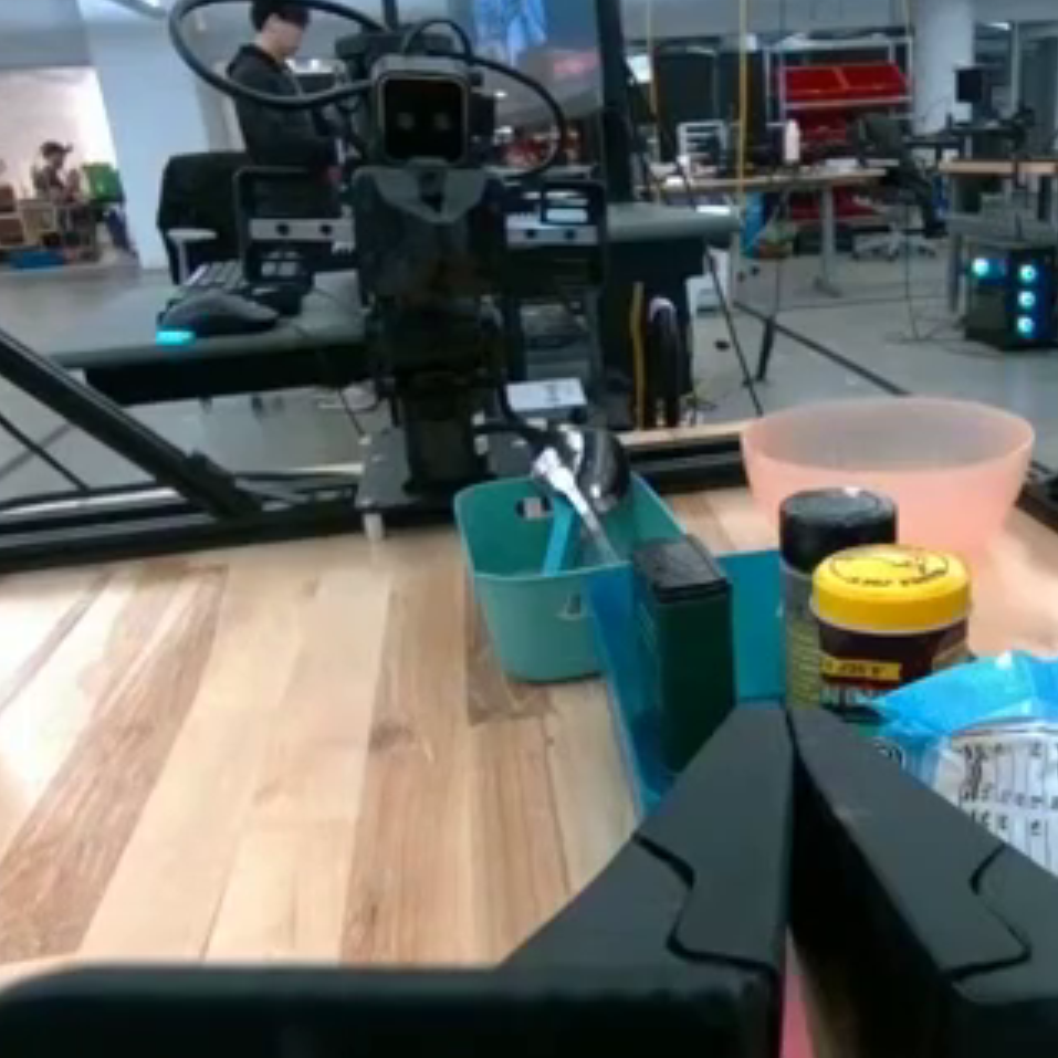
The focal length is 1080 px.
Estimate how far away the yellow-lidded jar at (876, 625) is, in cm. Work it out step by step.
True size ≈ 4.4 cm
Opposite edges: (822, 630), (967, 619)
Apparent size = sqrt((967 - 822)^2 + (630 - 619)^2) = 145 px
Distance = focal length * true size / apparent size = 1080 * 4.4 / 145 = 32.8 cm
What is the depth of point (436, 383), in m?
0.718
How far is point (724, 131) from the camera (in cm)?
486.0
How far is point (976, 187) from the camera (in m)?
5.216
